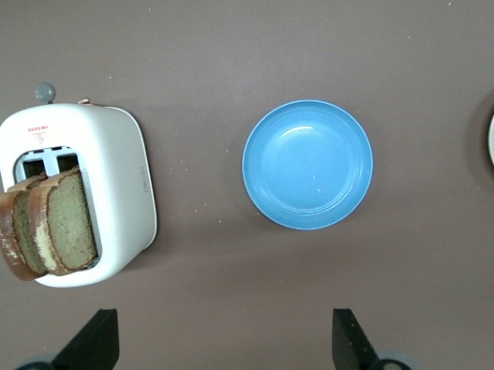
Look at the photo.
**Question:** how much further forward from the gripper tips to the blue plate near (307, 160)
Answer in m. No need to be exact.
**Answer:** roughly 0.41m

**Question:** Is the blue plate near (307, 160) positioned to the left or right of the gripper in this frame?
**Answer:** right

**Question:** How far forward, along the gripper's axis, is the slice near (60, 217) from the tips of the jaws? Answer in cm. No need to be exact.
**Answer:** roughly 23cm

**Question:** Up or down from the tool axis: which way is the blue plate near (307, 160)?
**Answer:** up

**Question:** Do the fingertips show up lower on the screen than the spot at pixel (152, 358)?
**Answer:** no

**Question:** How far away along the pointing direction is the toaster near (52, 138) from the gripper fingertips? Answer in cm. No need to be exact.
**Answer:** roughly 26cm

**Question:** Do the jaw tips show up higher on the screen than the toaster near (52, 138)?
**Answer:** no

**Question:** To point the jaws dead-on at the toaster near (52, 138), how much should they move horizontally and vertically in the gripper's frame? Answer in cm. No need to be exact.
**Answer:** 22cm to the left, 9cm up

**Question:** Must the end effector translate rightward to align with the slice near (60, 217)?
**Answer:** no

